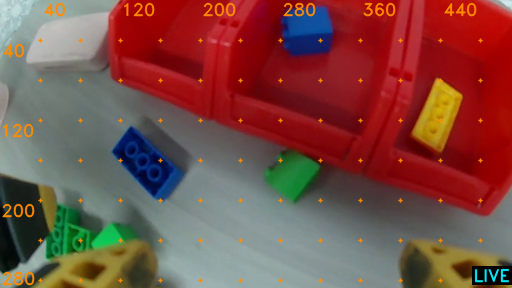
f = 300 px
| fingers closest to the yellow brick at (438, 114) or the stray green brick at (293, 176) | stray green brick |
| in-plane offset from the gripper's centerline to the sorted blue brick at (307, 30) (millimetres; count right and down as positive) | (20, -35) |
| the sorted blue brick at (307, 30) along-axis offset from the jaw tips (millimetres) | 196 |
